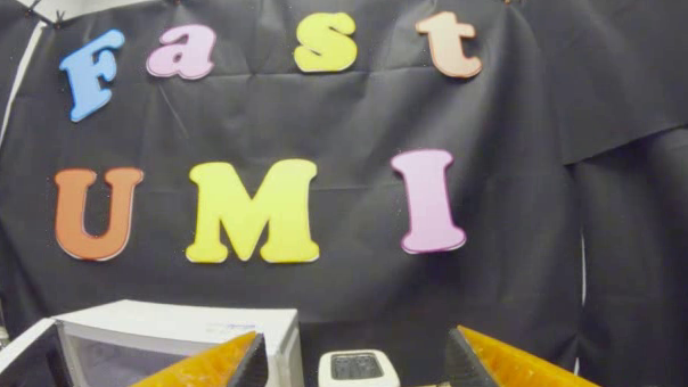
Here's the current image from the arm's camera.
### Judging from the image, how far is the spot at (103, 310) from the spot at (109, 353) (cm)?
10.9 centimeters

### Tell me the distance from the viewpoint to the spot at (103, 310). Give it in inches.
24.2 inches

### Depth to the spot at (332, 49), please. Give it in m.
1.051 meters

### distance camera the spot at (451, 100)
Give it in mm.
1015 millimeters

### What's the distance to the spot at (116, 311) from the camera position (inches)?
24.5 inches

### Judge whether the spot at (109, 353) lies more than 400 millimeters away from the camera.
Yes

